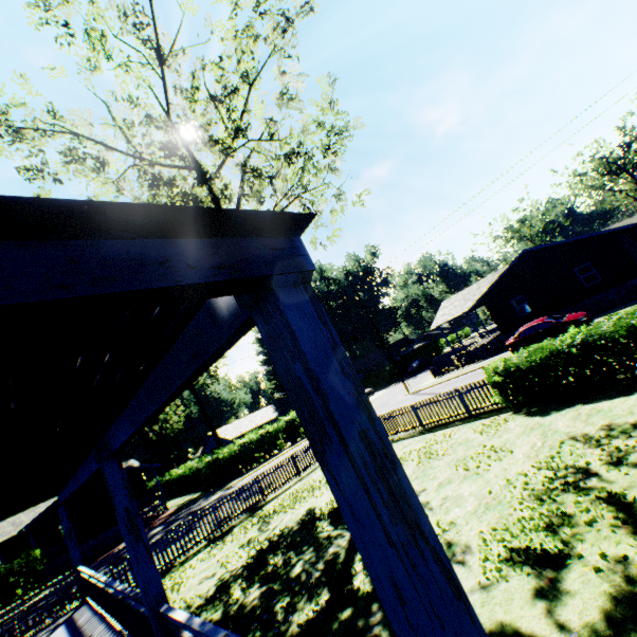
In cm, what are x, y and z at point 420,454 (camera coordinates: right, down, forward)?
(384, 511, 1266)

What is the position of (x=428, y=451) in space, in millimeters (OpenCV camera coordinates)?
(4077, 4945, 12537)

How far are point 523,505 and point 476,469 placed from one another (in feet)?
8.52

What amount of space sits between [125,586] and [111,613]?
9.61ft

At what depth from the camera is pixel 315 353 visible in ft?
4.90

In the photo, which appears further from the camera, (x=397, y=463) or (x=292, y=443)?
(x=292, y=443)

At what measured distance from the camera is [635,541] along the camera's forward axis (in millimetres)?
4576

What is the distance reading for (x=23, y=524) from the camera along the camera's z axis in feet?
104

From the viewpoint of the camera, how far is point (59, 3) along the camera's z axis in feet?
41.7

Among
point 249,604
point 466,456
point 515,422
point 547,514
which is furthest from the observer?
point 515,422

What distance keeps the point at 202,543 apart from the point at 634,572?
15886 mm

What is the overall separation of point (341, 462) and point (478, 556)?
6201mm

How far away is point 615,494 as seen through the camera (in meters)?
5.63

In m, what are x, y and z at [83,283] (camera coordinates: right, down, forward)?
(-0.70, -0.10, 1.01)

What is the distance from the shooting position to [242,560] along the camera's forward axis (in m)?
11.0

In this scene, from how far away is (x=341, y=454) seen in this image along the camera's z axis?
1414 mm

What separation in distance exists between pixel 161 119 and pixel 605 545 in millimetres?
18981

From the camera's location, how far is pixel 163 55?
14487mm

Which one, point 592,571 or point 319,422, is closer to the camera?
point 319,422

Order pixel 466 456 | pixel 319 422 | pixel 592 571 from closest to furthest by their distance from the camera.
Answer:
pixel 319 422 → pixel 592 571 → pixel 466 456

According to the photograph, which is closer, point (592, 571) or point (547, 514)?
point (592, 571)

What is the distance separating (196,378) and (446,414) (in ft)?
47.7

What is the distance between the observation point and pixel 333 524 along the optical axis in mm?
10208
